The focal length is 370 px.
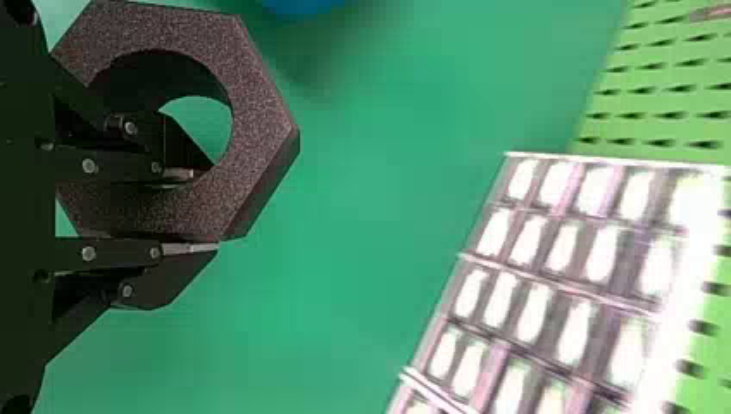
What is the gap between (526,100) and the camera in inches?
20.79

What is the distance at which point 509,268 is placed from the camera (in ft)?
1.428

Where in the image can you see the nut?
(264,130)

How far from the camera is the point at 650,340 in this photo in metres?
0.319

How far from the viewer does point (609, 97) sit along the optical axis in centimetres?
63.3

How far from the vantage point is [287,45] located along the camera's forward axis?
0.290 meters

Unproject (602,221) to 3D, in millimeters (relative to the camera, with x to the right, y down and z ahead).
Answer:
(248, 12, 389)

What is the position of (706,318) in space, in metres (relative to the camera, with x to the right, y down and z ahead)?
(0.391, 0.125, 0.425)

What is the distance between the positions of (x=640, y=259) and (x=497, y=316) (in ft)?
0.487

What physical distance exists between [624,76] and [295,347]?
0.684 metres

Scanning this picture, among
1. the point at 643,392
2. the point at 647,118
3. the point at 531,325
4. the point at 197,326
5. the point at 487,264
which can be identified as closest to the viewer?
the point at 197,326

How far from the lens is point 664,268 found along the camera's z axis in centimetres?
33.0

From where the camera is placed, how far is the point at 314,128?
319mm

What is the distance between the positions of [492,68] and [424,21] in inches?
5.11

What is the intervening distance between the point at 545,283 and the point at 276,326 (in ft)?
0.918

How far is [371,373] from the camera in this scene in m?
0.427

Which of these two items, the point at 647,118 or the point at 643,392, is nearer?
the point at 643,392

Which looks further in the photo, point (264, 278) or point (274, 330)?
point (274, 330)
